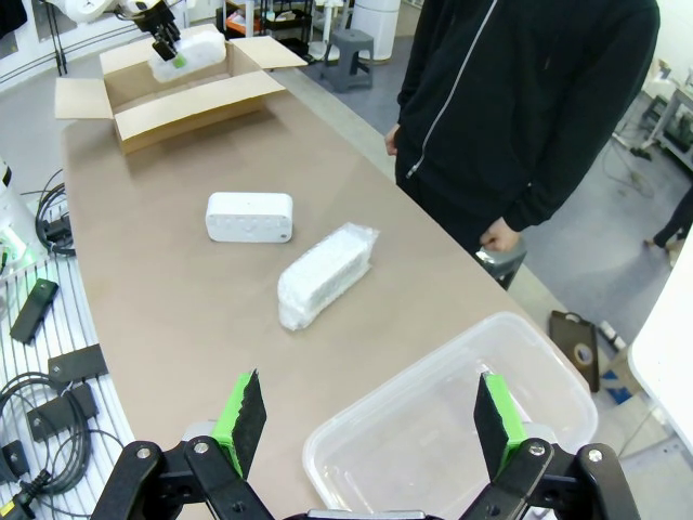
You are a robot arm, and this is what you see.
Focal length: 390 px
Question: Which one is closer up, the surface at (640, 244) or the bare clock near (249, 216)? Answer in a sentence.
Answer: From the camera's viewpoint, the closer of the surface at (640, 244) and the bare clock near (249, 216) is the bare clock near (249, 216).

